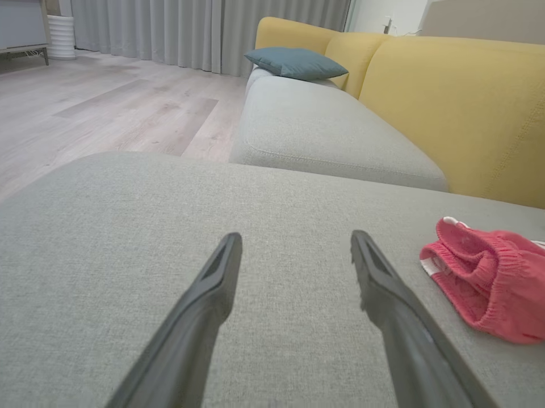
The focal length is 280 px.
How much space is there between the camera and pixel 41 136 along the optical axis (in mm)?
1265

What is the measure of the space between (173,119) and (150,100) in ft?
1.36

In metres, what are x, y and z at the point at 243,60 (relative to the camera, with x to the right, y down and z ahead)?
(-0.346, -1.732, 3.430)

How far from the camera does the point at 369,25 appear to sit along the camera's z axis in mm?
2411

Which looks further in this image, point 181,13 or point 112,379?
point 181,13

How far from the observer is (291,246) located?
28.0cm

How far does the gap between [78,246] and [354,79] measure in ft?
5.66

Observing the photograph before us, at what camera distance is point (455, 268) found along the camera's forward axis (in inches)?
9.31

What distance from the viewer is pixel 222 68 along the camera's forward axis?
347.6 cm

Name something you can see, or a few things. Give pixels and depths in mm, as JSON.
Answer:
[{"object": "blue pillow", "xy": [295, 62], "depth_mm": 1595}, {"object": "yellow backrest", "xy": [487, 113], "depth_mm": 641}]

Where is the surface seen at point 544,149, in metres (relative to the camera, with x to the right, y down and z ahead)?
(0.604, -0.123, 0.558)

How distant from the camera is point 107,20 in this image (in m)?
3.20

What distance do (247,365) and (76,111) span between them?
6.095ft

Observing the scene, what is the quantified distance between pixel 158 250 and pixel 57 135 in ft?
4.59

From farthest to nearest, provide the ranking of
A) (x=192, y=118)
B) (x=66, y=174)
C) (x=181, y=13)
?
1. (x=181, y=13)
2. (x=192, y=118)
3. (x=66, y=174)

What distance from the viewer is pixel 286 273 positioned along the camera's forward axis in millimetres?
249

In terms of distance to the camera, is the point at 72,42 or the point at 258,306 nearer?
the point at 258,306

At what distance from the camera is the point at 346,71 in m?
1.71
